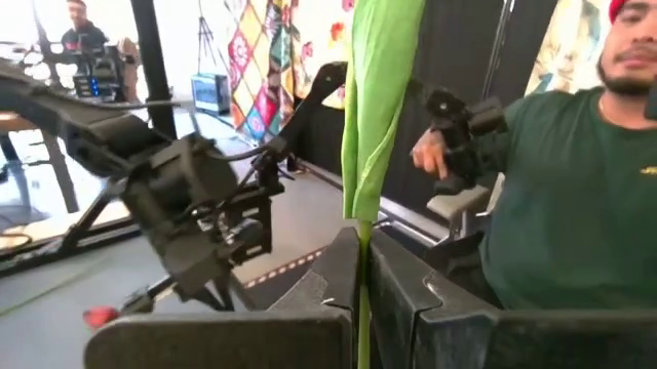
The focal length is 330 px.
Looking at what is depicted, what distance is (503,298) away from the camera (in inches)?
31.84

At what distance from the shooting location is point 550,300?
713 mm

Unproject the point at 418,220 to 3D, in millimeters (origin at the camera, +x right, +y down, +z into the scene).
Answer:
(613, 234, 2364)

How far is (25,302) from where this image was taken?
21.80 inches

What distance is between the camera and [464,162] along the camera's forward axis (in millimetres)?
723

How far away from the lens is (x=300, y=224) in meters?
2.35

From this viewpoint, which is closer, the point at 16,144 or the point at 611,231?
the point at 611,231

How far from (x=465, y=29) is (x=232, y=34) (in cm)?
244.3

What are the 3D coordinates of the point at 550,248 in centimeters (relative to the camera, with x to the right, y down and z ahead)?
(46.4, 12.9, 70.0)

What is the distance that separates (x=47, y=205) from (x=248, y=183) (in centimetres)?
204.2

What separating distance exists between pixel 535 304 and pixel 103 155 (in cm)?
85.7

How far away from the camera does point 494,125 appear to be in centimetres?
67.2

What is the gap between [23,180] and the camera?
2448 millimetres

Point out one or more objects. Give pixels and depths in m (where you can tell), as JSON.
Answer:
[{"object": "green shirt", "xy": [565, 195], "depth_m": 0.661}, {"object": "broad leaf", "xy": [379, 92], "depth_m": 0.094}, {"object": "green stem", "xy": [363, 306]}]

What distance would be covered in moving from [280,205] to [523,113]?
2059 mm

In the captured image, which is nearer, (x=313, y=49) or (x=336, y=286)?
(x=336, y=286)

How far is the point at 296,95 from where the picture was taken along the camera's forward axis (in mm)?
2904

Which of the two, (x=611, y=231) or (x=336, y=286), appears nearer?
(x=336, y=286)
